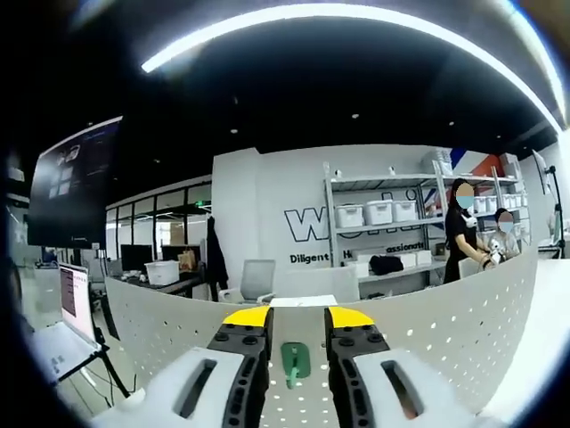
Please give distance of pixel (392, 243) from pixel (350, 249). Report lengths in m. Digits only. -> 0.7
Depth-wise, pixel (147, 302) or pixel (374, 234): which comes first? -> pixel (147, 302)
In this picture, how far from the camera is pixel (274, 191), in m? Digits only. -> 2.7
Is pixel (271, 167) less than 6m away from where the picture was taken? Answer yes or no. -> Yes
